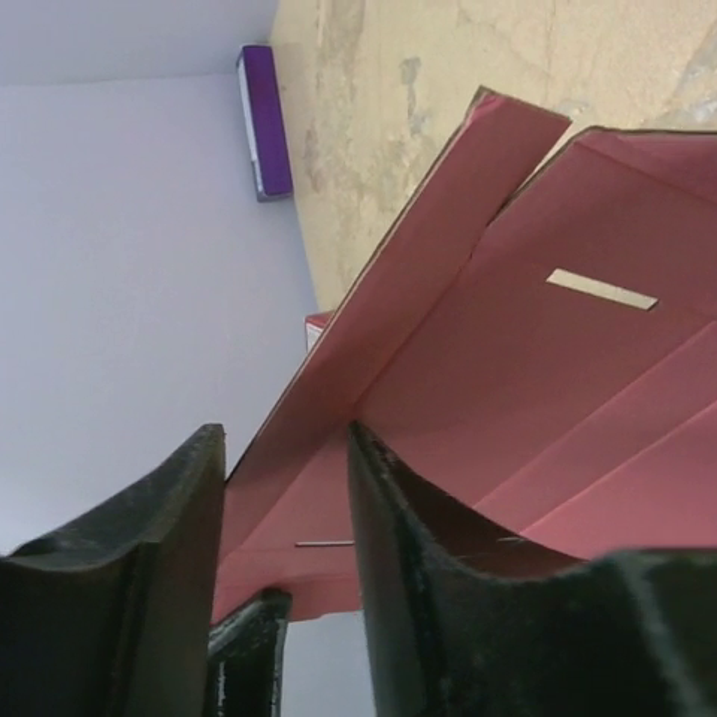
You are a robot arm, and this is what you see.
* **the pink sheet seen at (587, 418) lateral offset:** right 9 cm
